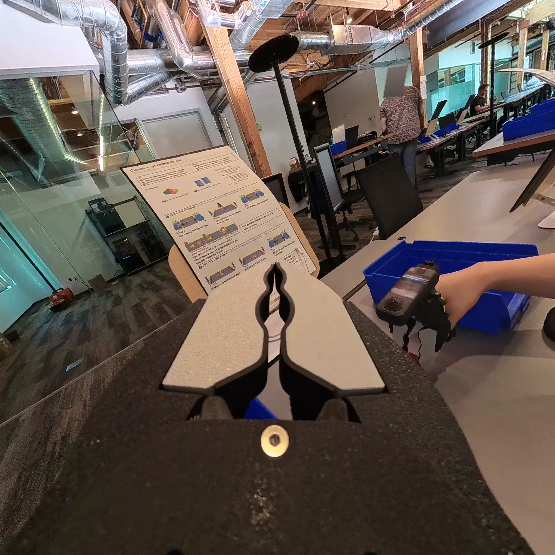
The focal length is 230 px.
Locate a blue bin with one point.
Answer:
[450, 270]

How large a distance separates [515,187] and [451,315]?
1291 mm

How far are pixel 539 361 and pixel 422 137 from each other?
4.99 m

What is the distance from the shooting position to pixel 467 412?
350 millimetres

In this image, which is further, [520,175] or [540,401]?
[520,175]

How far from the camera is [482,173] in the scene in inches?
61.15

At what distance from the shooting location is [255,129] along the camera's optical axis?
2.97 meters

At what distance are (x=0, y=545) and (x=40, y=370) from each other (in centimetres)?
224.8

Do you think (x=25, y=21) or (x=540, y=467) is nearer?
(x=540, y=467)

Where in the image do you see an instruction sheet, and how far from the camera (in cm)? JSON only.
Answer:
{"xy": [216, 216], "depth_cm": 53.6}

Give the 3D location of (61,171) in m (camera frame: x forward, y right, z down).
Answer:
(4.795, -4.443, -2.176)

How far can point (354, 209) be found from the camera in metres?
4.54

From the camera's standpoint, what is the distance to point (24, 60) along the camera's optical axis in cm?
176.1

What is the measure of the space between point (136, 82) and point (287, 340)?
4014 millimetres

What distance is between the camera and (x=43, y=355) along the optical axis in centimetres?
317.6

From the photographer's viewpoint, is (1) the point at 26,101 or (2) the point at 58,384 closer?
(2) the point at 58,384

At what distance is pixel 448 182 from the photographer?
4072 millimetres

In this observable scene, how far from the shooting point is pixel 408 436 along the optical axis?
0.05 m

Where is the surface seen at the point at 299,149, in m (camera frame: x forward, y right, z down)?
(2.020, 0.187, -1.115)
